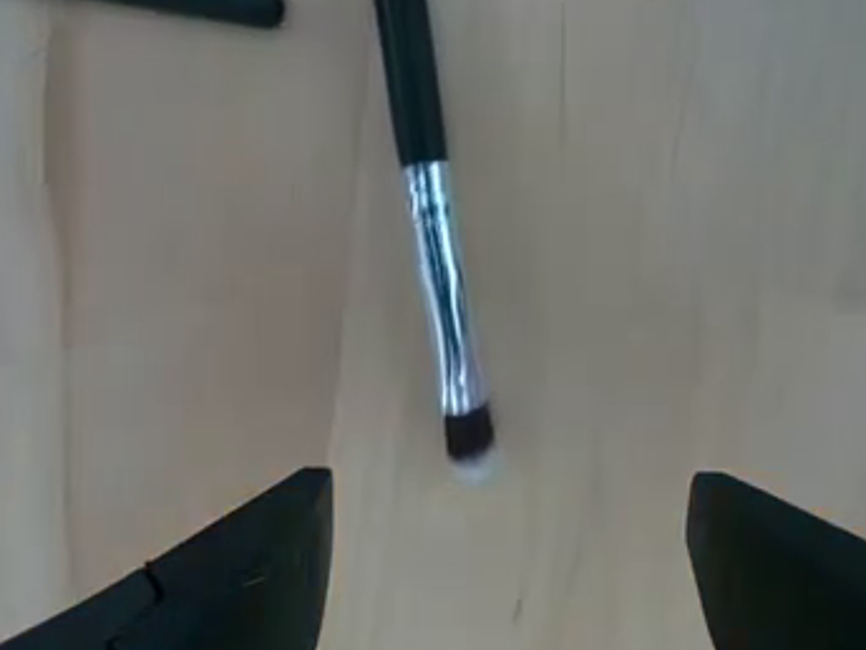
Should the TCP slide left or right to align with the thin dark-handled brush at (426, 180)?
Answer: Left.
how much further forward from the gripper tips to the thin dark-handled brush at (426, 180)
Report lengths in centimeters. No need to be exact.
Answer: 4 centimeters.
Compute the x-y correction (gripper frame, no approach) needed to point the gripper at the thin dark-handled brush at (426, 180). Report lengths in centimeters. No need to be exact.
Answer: Left by 1 centimeter, then up by 4 centimeters.
